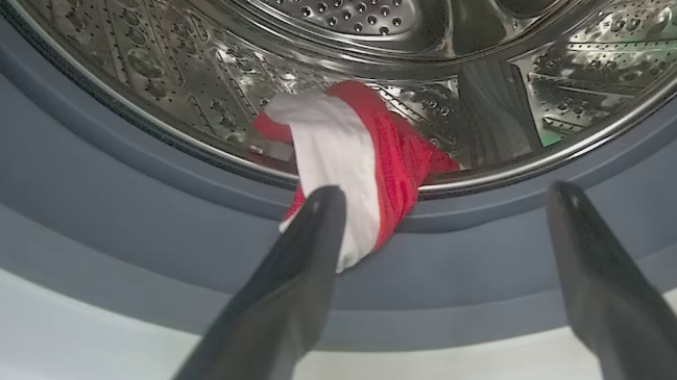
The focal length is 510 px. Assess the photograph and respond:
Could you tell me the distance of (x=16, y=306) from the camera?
0.203 meters

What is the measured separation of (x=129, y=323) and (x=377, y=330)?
96mm

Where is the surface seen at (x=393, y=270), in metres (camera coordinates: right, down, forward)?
(0.027, 0.039, 0.256)

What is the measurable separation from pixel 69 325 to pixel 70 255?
0.082 feet

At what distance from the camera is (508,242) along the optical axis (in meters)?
0.246

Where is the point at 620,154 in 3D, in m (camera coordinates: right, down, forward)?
(0.129, -0.014, 0.220)

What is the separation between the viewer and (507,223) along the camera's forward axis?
0.821ft

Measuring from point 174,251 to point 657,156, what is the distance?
21.1cm

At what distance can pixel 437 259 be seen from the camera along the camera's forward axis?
0.830ft

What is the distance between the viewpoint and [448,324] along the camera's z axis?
23.3 cm

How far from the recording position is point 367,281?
254 mm

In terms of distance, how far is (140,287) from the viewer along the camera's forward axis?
0.738 feet

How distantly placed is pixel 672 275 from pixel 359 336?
13.1 cm

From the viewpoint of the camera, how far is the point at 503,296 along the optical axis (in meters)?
0.232

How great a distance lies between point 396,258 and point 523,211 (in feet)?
0.219

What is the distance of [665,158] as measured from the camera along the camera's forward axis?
7.77 inches

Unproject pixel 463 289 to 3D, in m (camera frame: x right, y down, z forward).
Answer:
(0.057, 0.047, 0.240)
